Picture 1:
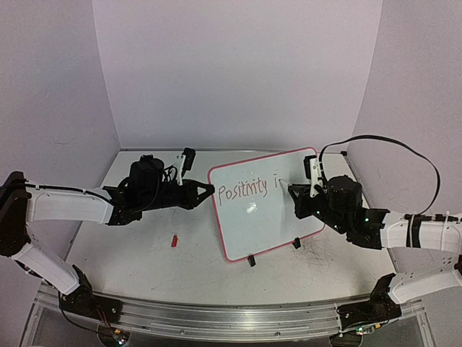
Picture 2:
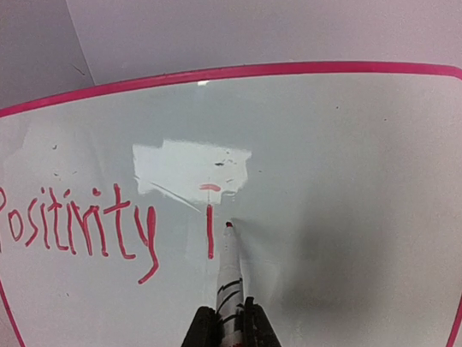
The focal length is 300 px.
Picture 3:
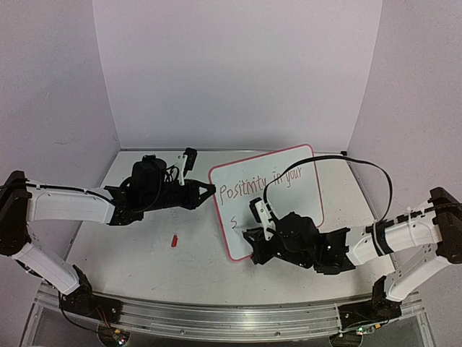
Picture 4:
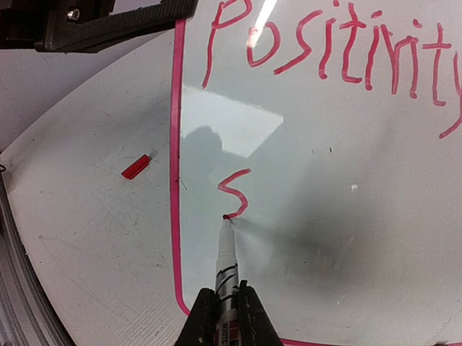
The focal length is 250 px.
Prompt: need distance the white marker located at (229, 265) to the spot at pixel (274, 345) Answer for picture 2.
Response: 0.04 m

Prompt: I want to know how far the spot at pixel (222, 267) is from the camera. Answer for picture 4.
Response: 0.10 m

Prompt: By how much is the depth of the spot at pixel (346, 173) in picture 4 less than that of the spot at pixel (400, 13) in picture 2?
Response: 0.26 m

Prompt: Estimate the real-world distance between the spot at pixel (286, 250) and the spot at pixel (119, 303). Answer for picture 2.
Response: 0.11 m

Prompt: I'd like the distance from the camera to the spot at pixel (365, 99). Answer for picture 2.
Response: 0.13 m

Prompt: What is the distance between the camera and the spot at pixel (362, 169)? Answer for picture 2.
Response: 0.14 m

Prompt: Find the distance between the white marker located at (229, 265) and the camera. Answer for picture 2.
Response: 0.11 m

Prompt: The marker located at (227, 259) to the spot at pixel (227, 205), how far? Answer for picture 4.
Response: 0.04 m

